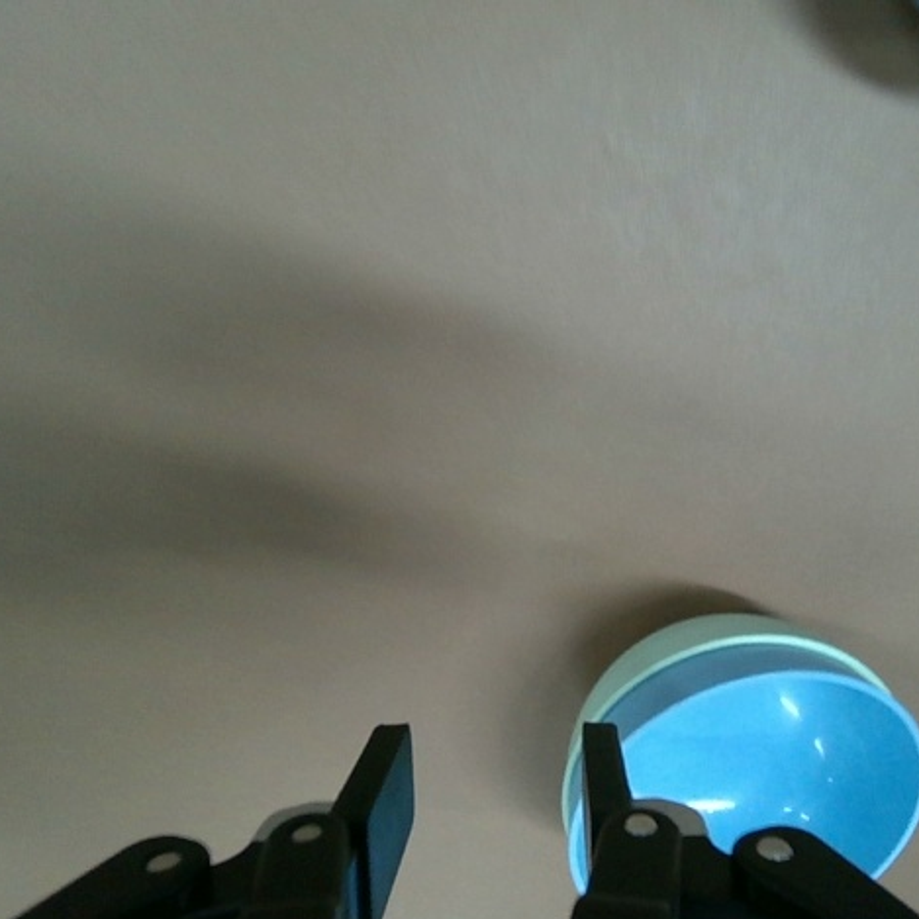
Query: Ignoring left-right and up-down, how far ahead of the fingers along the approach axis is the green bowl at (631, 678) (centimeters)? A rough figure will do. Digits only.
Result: 11
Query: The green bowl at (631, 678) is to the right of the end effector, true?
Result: yes
